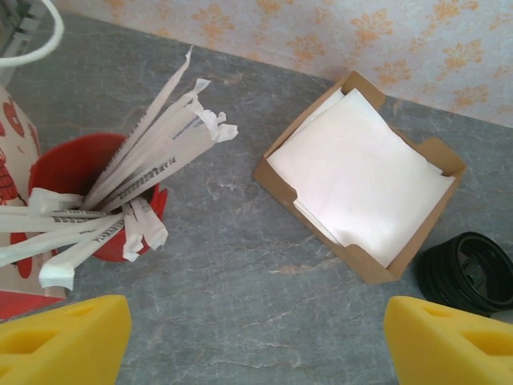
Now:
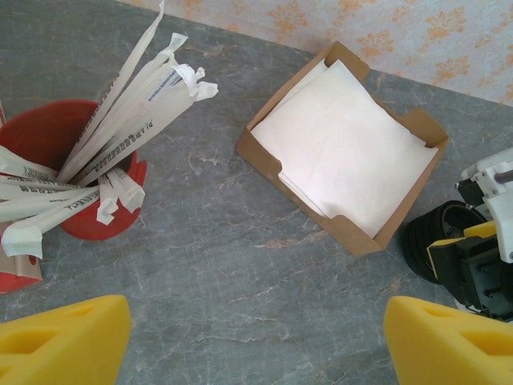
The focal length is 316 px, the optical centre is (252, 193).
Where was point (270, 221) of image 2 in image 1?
[284, 247]
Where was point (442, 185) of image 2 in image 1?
[460, 214]
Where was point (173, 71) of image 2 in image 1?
[196, 116]
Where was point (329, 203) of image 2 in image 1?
[342, 231]
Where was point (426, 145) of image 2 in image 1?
[442, 173]
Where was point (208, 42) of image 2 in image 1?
[228, 71]
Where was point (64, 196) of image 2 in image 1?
[92, 227]
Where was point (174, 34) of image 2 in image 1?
[198, 79]
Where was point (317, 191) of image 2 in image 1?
[332, 218]
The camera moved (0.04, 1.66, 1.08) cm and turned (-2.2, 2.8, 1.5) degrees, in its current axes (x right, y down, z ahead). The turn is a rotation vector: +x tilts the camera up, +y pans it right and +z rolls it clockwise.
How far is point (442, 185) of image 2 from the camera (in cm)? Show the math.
Same point in image 1: (460, 214)
Lens distortion: small
Without the rotation = (460, 214) rotated by (2.2, -2.8, -1.5) degrees = (439, 196)
Shift in y = 196 - 185 = 11 px
Pixels from centre = 196 - 193 = 3 px
Depth = (focal length * move down - pixels from centre * move ahead) / shift = (316 * 1.66 - 3 * 1.08) / 11 = (524.56 - 3.24) / 11 = 521.32 / 11 = 47.4 cm
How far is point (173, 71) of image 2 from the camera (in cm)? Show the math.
Same point in image 1: (196, 116)
Lens distortion: small
Without the rotation = (196, 116) rotated by (2.2, -2.8, -1.5) degrees = (177, 104)
Shift in y = 104 - 71 = 33 px
Pixels from centre = 104 - 193 = -89 px
Depth = (focal length * move down - pixels from centre * move ahead) / shift = (316 * 1.66 - (-89) * 1.08) / 33 = (524.56 - (-96.12)) / 33 = 620.68 / 33 = 18.8 cm
